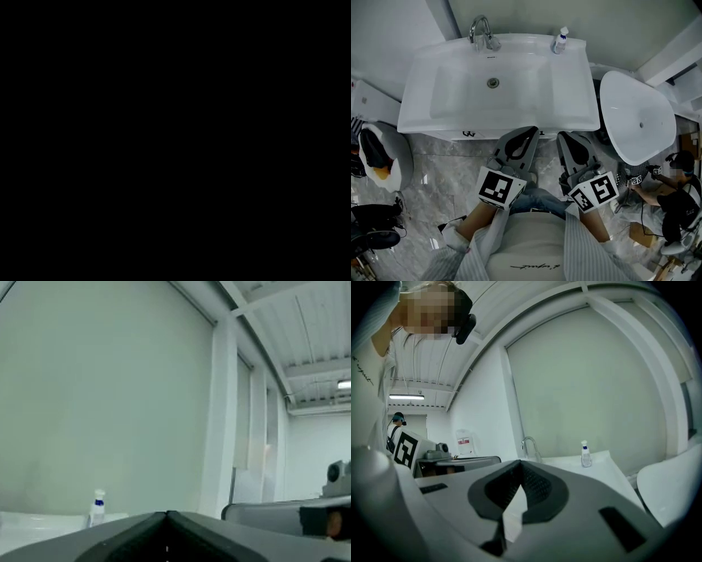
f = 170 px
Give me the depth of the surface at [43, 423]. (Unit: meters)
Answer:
0.569m
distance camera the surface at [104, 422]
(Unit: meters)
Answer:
0.767m
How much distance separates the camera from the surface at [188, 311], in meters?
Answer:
1.375m
